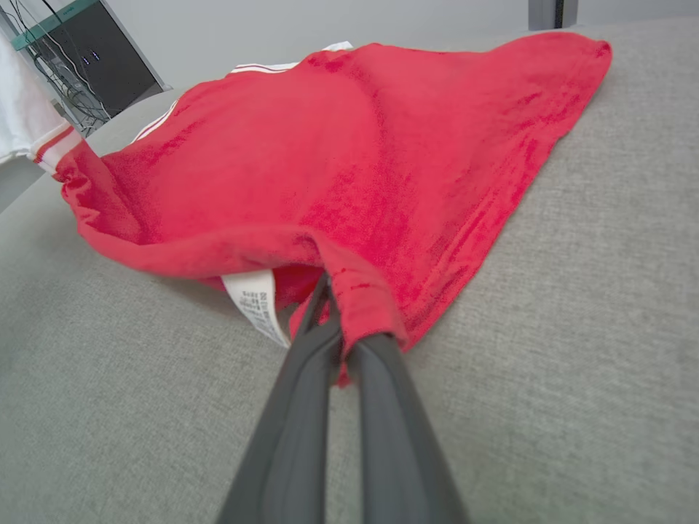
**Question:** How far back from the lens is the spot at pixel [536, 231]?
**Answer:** approximately 6.0 in

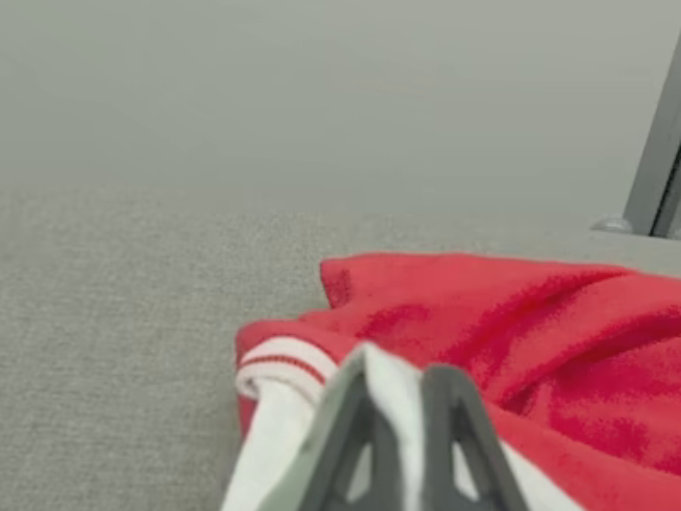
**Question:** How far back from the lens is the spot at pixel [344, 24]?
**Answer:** approximately 26.0 in

